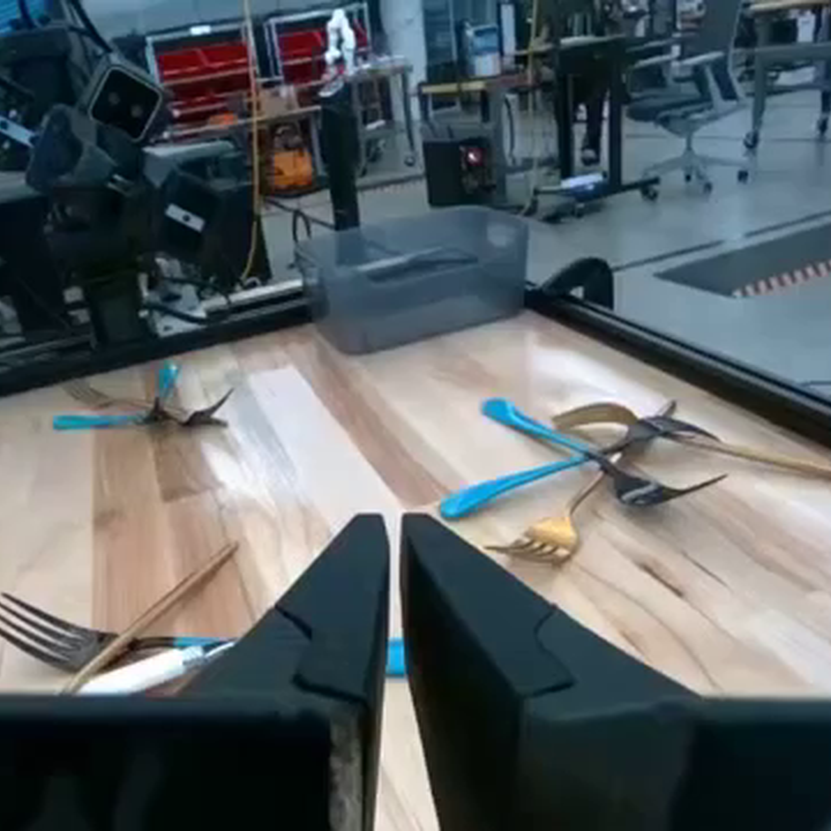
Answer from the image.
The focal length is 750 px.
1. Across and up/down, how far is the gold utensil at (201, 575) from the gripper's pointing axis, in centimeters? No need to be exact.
Left 8 cm; down 16 cm
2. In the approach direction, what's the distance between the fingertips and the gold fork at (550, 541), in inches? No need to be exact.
9 in
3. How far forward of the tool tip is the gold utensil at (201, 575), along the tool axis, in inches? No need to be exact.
9 in
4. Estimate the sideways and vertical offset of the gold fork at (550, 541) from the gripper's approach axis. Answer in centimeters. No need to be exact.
Right 10 cm; down 13 cm
